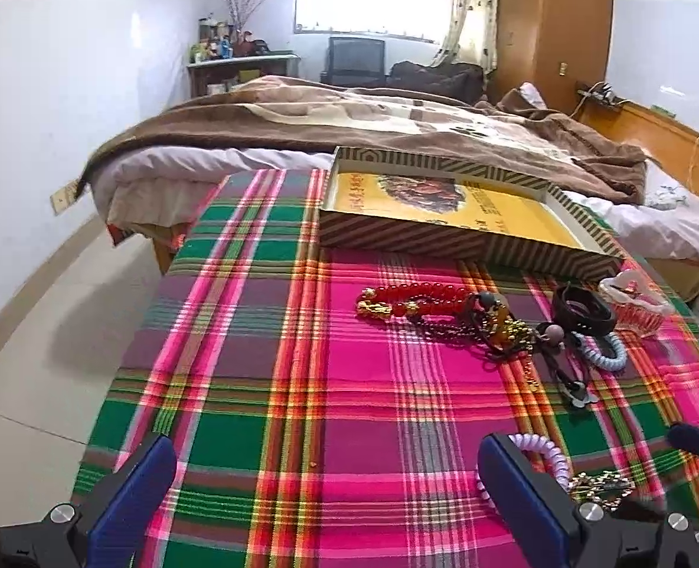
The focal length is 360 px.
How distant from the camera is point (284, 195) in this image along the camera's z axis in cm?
41.7

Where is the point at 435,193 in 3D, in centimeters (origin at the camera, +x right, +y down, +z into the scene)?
(11.0, -11.6, 44.6)

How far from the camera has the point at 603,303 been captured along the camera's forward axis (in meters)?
0.252

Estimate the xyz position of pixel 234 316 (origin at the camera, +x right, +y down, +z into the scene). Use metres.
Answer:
(-0.080, 0.022, 0.241)

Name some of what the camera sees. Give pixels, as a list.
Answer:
- black band [584, 312]

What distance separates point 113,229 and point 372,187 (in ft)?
2.235

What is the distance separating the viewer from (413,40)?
2.360 m

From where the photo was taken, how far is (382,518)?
0.137 meters

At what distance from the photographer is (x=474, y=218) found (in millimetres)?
397

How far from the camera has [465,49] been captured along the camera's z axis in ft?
7.555

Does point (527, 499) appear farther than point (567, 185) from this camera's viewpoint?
No

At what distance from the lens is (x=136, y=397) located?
0.177 meters

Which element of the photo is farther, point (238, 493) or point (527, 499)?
point (238, 493)

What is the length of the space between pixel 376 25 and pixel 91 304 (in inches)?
107.29

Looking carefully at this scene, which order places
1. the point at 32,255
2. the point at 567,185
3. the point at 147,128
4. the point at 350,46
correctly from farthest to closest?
the point at 350,46, the point at 32,255, the point at 567,185, the point at 147,128

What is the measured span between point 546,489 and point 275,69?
108.56 inches

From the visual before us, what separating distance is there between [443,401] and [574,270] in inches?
9.09

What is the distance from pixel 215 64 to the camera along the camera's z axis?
210.5 cm
